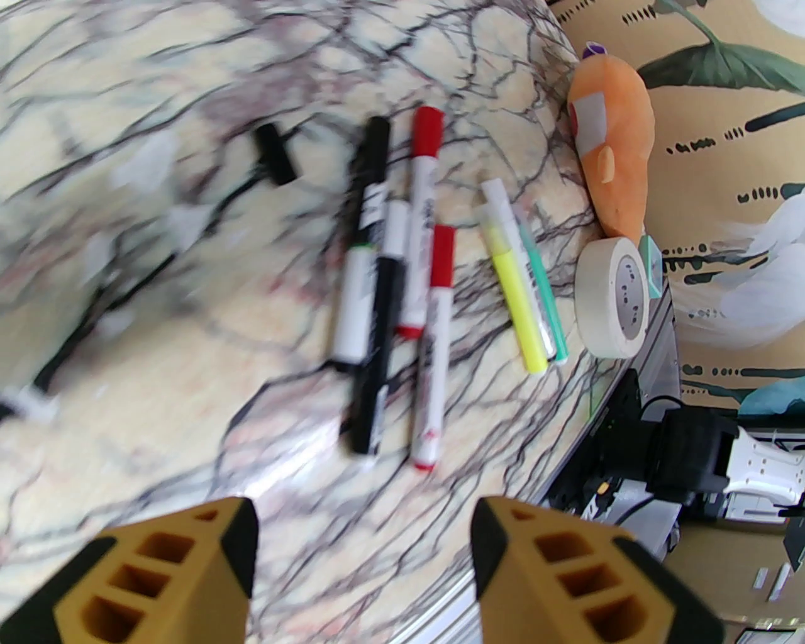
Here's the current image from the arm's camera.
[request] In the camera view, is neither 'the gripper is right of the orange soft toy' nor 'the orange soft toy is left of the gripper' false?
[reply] no
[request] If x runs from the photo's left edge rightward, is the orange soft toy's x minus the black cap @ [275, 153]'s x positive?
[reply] yes
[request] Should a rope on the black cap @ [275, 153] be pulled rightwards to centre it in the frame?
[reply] yes
